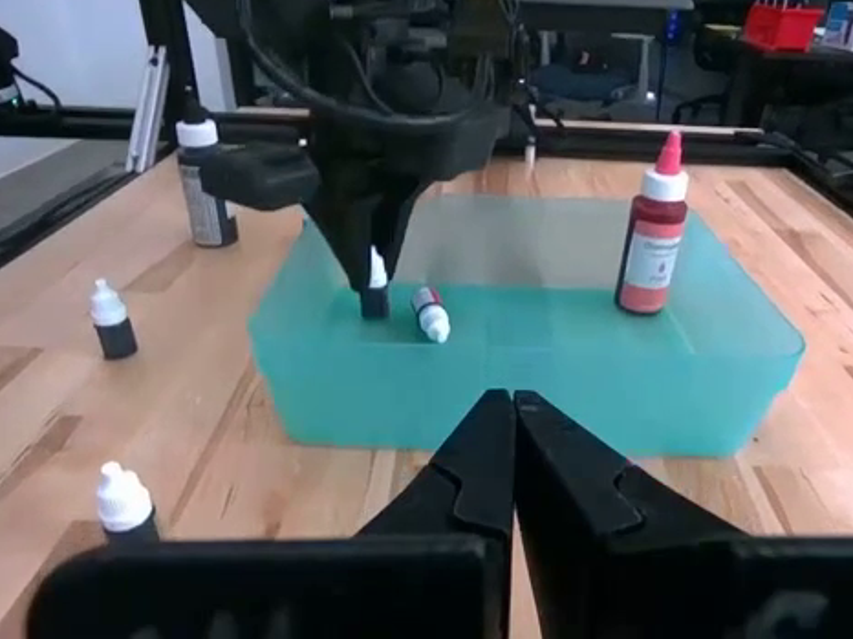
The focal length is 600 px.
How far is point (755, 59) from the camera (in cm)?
227.6
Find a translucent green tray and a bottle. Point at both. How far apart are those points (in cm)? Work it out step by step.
Translucent green tray: at (667, 379), depth ≈ 26.3 cm
Bottle: at (659, 205), depth ≈ 36.8 cm
Offset in the image plane ≈ 10.1 cm
Depth offset = 36.8 − 26.3 = 10.5 cm
Distance = √(offset in the image plane² + depth offset²) = √(10.1² + 10.5²) = 14.6 cm
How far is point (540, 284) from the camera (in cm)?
43.5
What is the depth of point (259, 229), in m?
0.515
